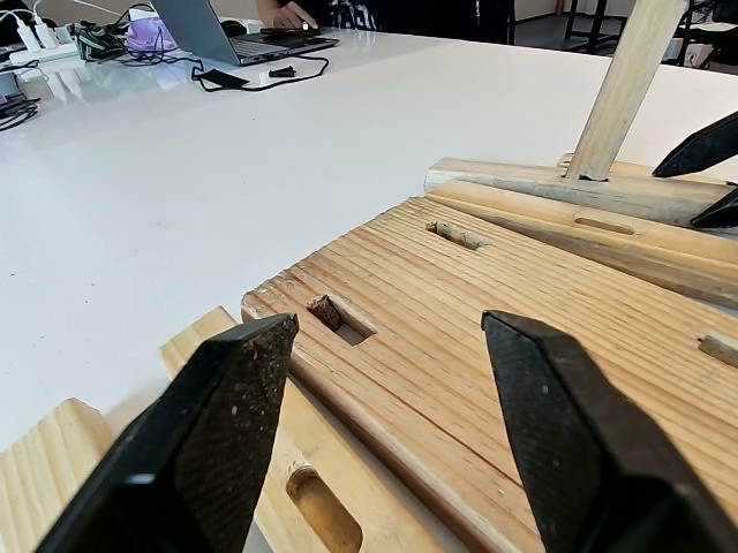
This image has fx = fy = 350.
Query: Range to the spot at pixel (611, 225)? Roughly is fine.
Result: about 193 mm
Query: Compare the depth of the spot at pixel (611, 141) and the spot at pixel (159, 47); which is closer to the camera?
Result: the spot at pixel (611, 141)
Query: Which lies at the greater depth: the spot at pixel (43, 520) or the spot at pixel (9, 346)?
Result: the spot at pixel (9, 346)
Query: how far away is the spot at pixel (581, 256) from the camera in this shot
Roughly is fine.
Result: about 194 mm
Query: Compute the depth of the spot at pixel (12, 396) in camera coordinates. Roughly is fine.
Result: about 172 mm
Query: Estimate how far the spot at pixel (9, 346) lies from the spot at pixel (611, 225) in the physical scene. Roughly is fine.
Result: about 344 mm
